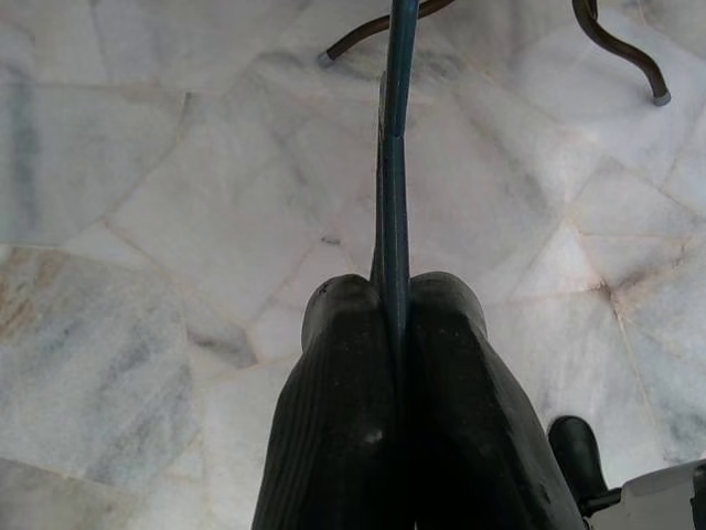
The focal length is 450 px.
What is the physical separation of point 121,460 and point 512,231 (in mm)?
706

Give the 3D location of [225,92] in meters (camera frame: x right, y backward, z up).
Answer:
(-0.249, -0.833, 0.323)

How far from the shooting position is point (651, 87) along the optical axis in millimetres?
790

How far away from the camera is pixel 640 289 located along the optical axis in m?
0.73

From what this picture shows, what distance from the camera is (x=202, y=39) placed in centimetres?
85.8

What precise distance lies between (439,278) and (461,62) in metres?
0.87

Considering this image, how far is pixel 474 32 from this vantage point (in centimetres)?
86.0

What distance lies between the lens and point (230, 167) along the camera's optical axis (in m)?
0.79

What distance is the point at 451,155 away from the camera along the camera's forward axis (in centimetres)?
78.7

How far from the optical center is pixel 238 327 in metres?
0.70

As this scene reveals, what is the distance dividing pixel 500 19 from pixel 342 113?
370 mm

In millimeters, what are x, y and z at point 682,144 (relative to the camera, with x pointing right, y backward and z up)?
(589, -806, 218)

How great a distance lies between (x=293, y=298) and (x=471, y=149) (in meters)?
0.41

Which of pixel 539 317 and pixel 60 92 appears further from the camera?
pixel 60 92

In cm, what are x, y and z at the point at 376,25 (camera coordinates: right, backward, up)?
(3.2, -76.2, 40.9)

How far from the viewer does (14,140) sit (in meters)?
0.83

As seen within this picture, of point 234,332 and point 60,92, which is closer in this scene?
point 234,332

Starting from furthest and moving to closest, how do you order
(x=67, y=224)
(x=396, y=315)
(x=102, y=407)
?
(x=67, y=224) → (x=102, y=407) → (x=396, y=315)

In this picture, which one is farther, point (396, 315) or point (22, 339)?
point (22, 339)

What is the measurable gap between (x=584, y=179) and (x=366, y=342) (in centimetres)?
83.0

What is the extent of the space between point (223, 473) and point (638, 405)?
63.2 cm

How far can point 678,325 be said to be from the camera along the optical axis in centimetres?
71.4

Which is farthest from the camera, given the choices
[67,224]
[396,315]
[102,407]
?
[67,224]
